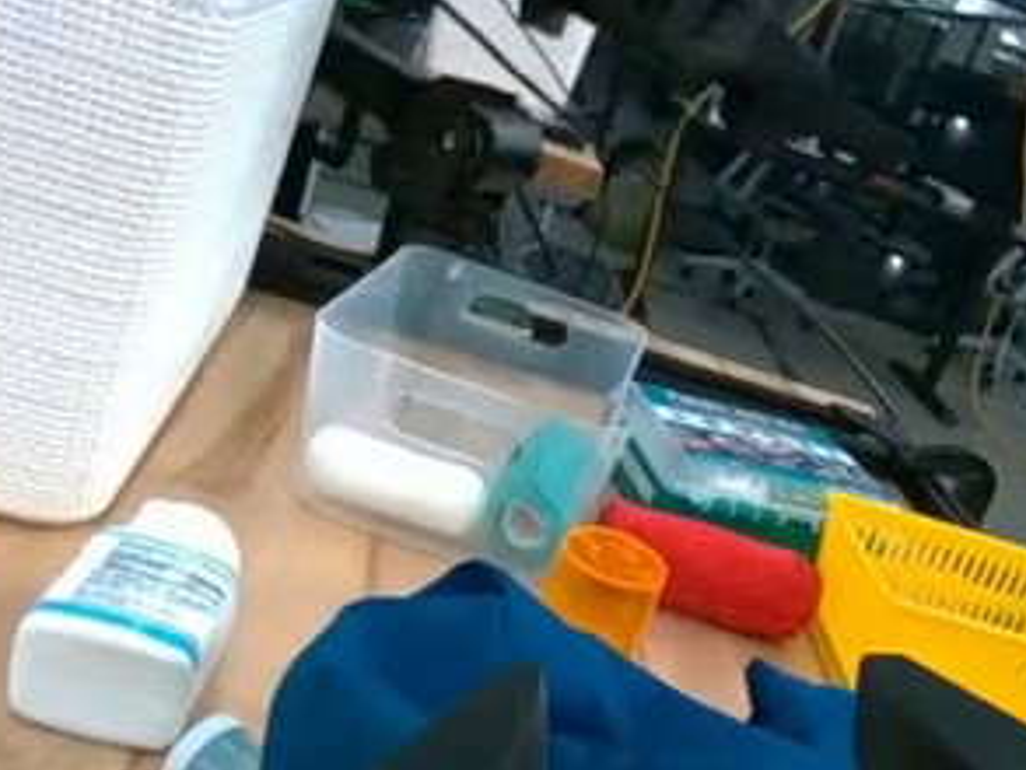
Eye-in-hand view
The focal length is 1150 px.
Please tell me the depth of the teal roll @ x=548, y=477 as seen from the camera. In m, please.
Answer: About 0.484 m.
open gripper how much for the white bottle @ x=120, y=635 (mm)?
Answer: I'd put it at 50 mm.
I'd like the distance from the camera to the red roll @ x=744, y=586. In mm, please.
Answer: The red roll @ x=744, y=586 sits about 514 mm away.
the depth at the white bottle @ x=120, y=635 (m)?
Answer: About 0.313 m.
